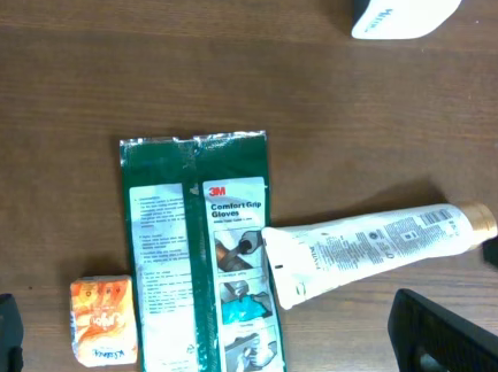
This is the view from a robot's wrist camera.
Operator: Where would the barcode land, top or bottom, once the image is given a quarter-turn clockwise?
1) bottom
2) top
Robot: 1
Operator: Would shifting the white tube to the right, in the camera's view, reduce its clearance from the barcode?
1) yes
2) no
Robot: 1
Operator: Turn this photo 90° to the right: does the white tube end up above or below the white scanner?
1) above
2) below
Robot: 1
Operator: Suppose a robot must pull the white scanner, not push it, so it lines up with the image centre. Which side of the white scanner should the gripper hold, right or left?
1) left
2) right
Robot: 1
